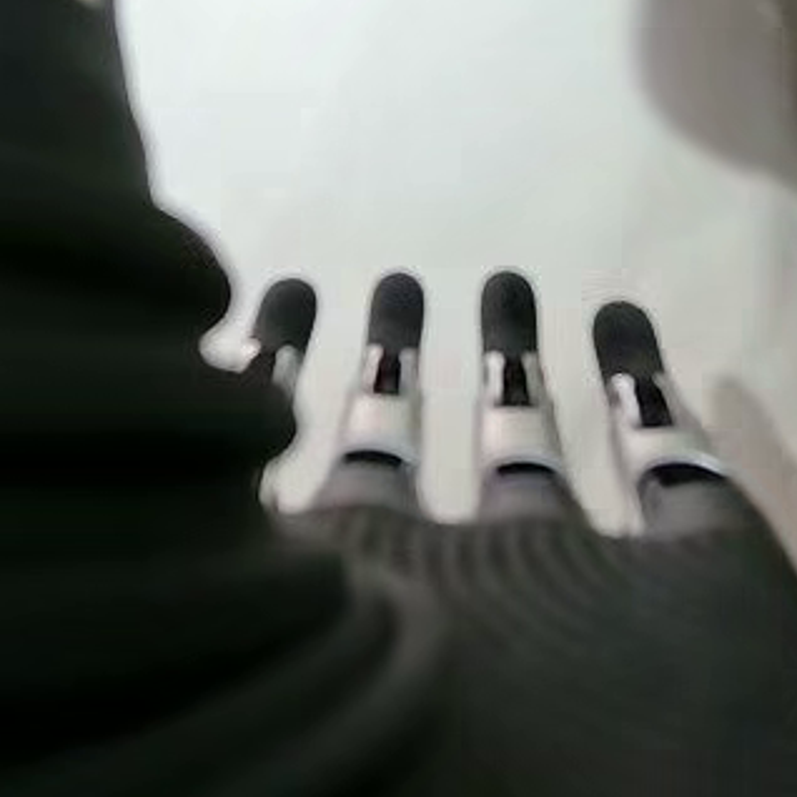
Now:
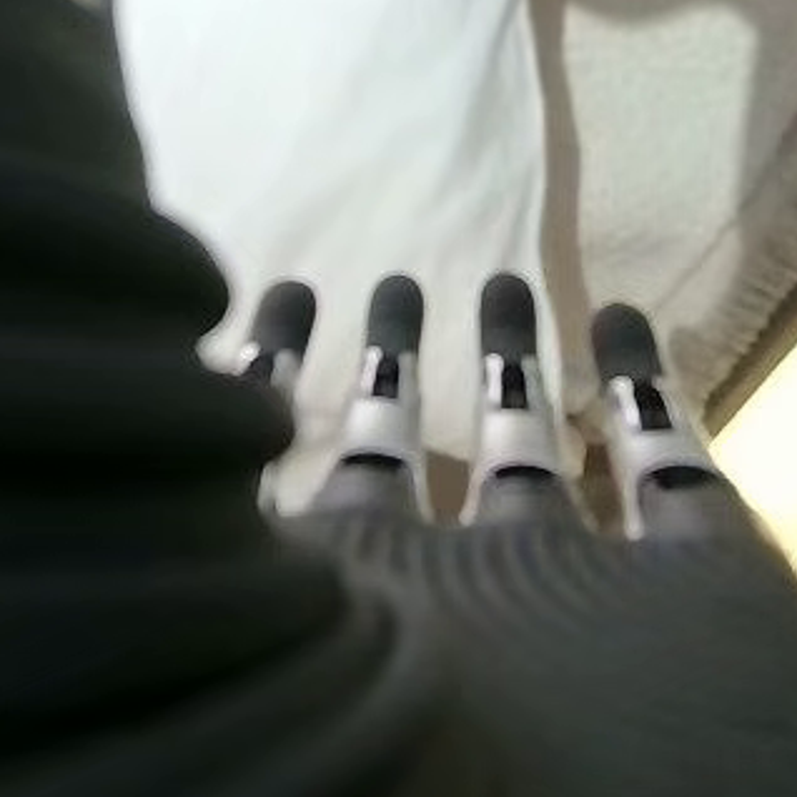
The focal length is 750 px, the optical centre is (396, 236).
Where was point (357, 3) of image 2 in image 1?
[619, 186]
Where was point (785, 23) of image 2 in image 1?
out of view
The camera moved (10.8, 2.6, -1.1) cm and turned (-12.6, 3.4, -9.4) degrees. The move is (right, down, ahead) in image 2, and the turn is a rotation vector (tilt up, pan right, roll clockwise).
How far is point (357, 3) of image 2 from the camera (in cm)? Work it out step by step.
Match in image 1: (619, 186)
Lens distortion: small
With the camera's turn undone = (619, 186) rotated by (12.6, -3.4, 9.4) degrees = (597, 53)
Parallax in x = 597 - 357 = 240 px
Pixels from centre = 597 - 396 = 201 px
Depth = (focal length · move right - pixels from centre · move ahead) / parallax = (750 · 10.8 - 201 · (-1.1)) / 240 = (8100 - (-221.1)) / 240 = 8321.1 / 240 = 34.7 cm
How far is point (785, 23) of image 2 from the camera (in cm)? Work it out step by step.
Match in image 1: out of view, so can't triangulate
Estimated depth ≈ 35.1 cm
